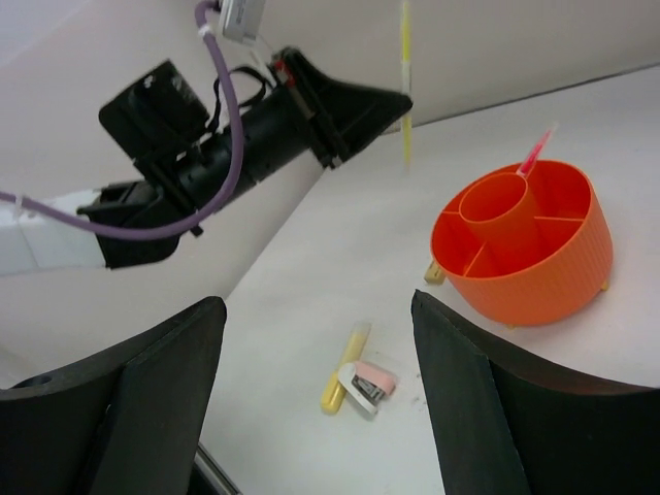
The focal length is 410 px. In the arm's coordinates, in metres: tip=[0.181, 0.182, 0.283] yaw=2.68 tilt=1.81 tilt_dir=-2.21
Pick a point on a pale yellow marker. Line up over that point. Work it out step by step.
Pale yellow marker: pixel (333, 396)
Going straight down, the gripper lands: below the image
Offset right in the image ≈ -0.172 m
Offset up in the image ≈ 0.184 m
Image right, in the arm's axes = (cos(yaw), sin(yaw)) = (cos(2.68), sin(2.68)) = (-0.895, 0.445)
Image up, in the arm's axes = (-sin(yaw), cos(yaw)) = (-0.445, -0.895)
Move = offset right × image right + offset up × image up = -0.172 × (-0.895, 0.445) + 0.184 × (-0.445, -0.895) = (0.072, -0.241) m
Target = tip + move = (0.181, 0.182) + (0.072, -0.241) = (0.253, -0.059) m
Distance to move = √(0.072² + (-0.241)²) = 0.252 m
Already lined up (within 0.02 m)? 0.252 ≥ 0.02, so no
